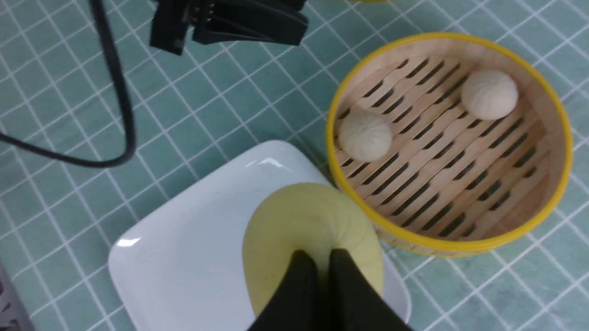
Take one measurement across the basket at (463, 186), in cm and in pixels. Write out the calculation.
True span ≈ 22.3 cm
Edge pixels: (373, 52), (526, 232)
Span in pixels = √((526 − 373)² + (232 − 52)²) = 236 px
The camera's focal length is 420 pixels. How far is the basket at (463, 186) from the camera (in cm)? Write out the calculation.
Depth = focal length × true span / span in pixels = 420 × 22.3 / 236 = 39.7 cm
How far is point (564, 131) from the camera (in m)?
0.385
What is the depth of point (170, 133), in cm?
49.6
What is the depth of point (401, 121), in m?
0.443
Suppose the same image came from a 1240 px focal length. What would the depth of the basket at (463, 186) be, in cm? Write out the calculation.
Depth = focal length × true span / span in pixels = 1240 × 22.3 / 236 = 117.2 cm
